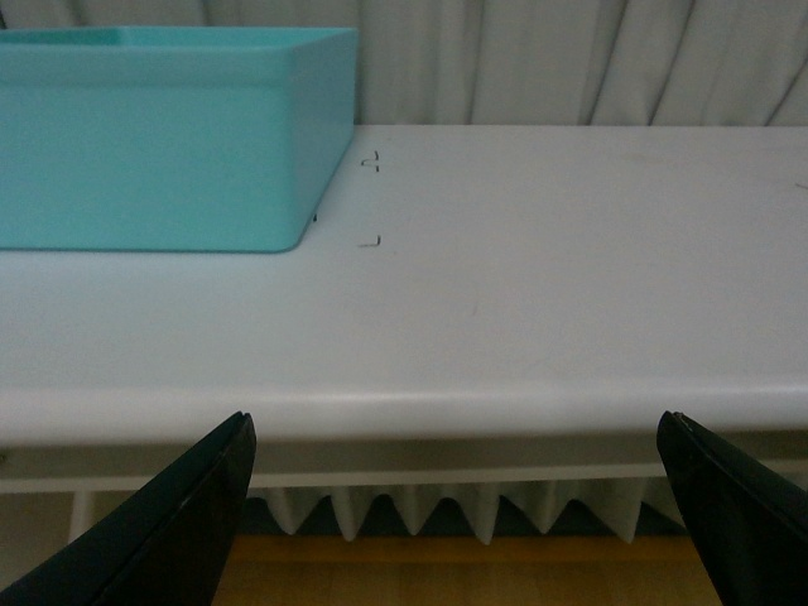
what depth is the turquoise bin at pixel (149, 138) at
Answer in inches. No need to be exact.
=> about 11 inches
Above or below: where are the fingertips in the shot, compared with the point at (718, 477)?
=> above
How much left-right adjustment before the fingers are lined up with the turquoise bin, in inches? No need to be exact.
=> 6 inches left
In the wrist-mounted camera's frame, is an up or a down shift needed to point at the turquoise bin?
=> up
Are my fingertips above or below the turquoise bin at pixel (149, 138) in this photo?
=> below
